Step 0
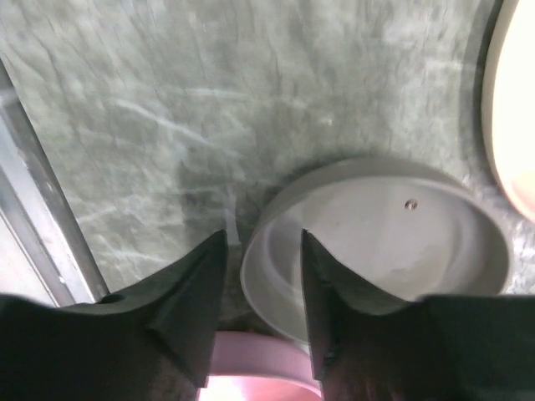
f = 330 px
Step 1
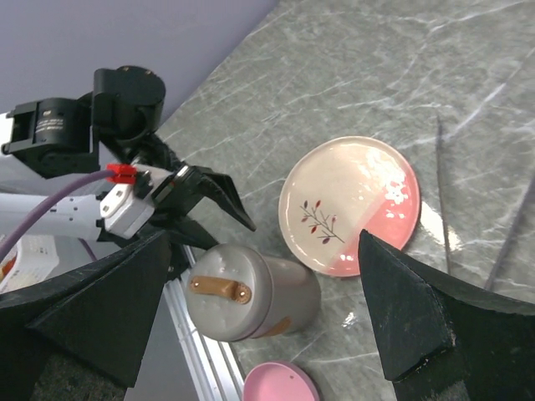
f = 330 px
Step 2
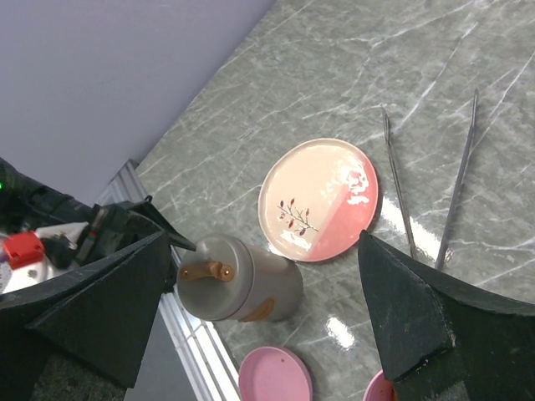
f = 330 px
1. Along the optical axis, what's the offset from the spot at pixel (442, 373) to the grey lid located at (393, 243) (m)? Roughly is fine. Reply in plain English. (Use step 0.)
The grey lid located at (393, 243) is 0.13 m farther back.
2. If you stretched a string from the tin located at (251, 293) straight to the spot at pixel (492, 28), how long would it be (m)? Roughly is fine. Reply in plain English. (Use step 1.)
Roughly 0.48 m.
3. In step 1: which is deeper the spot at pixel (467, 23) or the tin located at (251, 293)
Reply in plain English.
I think the spot at pixel (467, 23).
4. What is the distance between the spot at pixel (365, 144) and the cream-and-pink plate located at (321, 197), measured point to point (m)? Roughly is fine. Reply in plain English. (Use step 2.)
About 0.11 m, straight-line.
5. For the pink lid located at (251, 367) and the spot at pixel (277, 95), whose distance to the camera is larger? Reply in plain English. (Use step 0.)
The pink lid located at (251, 367) is the more distant one.
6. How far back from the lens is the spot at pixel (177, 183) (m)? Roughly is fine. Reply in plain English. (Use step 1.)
0.34 m or so.
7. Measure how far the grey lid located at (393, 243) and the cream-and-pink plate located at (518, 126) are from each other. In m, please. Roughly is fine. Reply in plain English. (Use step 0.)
Close to 0.07 m.
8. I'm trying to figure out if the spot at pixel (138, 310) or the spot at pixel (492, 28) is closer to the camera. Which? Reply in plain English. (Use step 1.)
The spot at pixel (138, 310), I think.
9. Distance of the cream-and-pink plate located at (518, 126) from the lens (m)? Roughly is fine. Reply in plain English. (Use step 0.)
Close to 0.14 m.
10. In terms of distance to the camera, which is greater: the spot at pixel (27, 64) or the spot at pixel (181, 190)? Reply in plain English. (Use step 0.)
The spot at pixel (181, 190) lies farther out.
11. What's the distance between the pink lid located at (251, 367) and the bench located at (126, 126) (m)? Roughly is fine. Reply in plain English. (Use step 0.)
Approximately 0.12 m.
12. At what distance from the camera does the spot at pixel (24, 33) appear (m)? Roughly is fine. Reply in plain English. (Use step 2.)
Estimated at 0.59 m.
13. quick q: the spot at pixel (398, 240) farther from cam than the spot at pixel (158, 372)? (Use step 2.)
nope
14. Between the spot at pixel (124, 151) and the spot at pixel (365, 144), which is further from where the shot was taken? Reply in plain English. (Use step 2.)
The spot at pixel (124, 151).
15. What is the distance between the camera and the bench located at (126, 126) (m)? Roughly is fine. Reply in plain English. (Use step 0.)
Close to 0.12 m.
